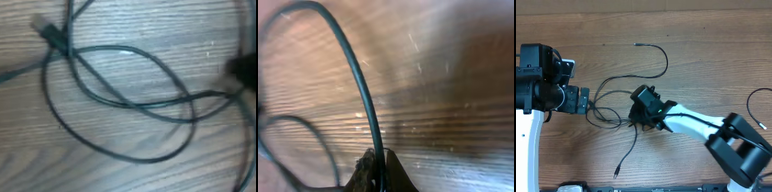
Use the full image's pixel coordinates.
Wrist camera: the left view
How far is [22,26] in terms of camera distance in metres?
0.323

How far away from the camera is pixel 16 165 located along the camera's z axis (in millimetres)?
334

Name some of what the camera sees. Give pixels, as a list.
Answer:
- cables [71,54]

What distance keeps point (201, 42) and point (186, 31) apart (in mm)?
18

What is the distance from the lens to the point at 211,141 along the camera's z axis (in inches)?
14.37

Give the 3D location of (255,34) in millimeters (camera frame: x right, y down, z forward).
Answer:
(116, -57, 362)

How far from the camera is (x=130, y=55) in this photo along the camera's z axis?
0.343m

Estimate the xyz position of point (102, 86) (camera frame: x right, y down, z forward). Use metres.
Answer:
(-0.025, -0.009, 0.341)

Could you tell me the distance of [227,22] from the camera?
356 millimetres

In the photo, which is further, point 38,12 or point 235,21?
point 235,21

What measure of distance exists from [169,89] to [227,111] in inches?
2.39

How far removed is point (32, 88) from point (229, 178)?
0.697ft

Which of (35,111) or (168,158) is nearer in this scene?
(35,111)

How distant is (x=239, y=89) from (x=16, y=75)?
0.700 feet

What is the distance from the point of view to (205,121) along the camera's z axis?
1.188ft

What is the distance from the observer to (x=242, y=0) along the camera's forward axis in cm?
35.6

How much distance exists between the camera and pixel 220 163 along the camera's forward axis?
0.369 m
